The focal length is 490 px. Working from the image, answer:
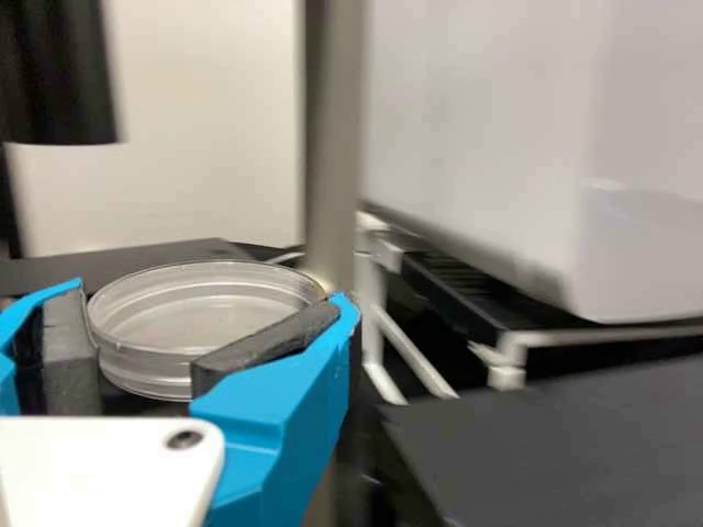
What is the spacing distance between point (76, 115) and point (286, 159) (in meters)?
0.87

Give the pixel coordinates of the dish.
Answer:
(165, 379)

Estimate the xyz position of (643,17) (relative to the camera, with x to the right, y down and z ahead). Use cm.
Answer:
(14.4, -11.8, 24.1)

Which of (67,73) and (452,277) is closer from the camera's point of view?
(67,73)

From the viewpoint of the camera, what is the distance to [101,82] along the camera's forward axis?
0.22 m

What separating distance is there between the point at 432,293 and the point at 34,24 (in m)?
0.29

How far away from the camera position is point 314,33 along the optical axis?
0.922ft

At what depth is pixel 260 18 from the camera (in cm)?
95.7

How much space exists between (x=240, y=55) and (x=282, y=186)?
27.4 cm

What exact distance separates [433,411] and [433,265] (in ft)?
0.68

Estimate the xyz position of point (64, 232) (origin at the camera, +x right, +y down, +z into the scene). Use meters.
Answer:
(-0.547, -0.053, 0.962)

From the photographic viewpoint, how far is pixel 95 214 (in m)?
0.97

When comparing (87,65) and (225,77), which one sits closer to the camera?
(87,65)

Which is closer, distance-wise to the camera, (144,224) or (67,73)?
(67,73)

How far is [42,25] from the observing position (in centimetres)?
19.4

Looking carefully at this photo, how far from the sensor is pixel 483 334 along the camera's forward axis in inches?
12.56

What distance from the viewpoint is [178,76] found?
0.94 m

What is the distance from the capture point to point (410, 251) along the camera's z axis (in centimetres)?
45.1
